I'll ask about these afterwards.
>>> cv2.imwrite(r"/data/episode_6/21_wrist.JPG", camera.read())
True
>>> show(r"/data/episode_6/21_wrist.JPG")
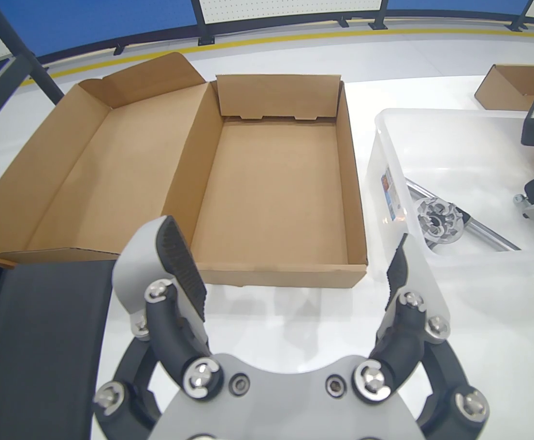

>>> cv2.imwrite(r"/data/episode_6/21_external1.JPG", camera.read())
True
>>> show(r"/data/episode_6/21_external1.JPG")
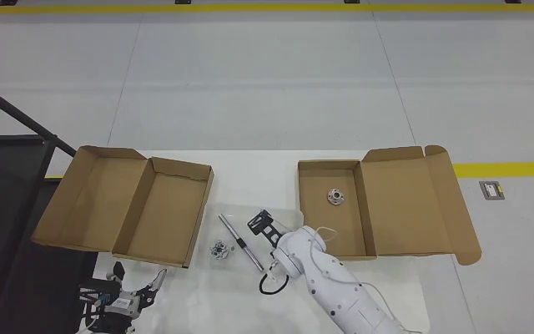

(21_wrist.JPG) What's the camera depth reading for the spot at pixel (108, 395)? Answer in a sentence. The camera is separated from the spot at pixel (108, 395) by 67 millimetres.
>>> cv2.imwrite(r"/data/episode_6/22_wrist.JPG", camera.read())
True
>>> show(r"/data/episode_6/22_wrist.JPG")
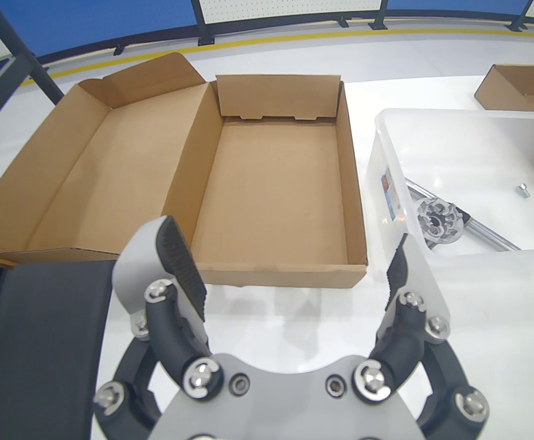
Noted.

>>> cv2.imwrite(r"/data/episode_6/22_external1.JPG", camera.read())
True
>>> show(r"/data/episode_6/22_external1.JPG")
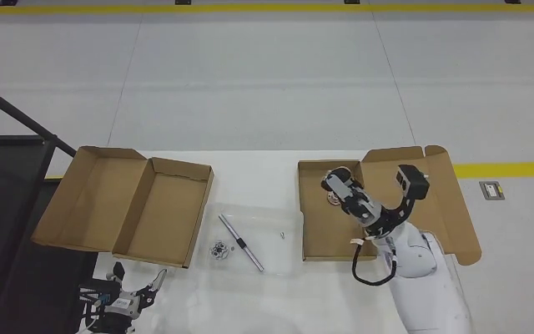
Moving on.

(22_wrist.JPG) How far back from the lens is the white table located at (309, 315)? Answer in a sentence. The range from the camera to the white table located at (309, 315) is 257 millimetres.
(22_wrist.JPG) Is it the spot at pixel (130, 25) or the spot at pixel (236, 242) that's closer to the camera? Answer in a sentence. Of the spot at pixel (130, 25) and the spot at pixel (236, 242), the one in front from the camera's view is the spot at pixel (236, 242).
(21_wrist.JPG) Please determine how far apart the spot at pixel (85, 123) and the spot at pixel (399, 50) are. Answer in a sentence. Going straight from the spot at pixel (85, 123) to the spot at pixel (399, 50) covers 1737 millimetres.
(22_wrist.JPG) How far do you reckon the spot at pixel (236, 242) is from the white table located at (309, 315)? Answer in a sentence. The estimated distance from the white table located at (309, 315) to the spot at pixel (236, 242) is 128 millimetres.
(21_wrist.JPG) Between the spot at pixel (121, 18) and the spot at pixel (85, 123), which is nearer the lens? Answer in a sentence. Between the spot at pixel (85, 123) and the spot at pixel (121, 18), the one more in the foreground is the spot at pixel (85, 123).
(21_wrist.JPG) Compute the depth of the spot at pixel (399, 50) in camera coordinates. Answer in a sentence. The estimated depth of the spot at pixel (399, 50) from the camera is 1365 millimetres.
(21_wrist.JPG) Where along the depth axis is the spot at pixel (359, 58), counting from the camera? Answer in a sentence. The spot at pixel (359, 58) lies at roughly 1326 millimetres from the camera.
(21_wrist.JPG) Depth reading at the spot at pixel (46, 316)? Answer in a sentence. The spot at pixel (46, 316) lies at roughly 270 millimetres from the camera.
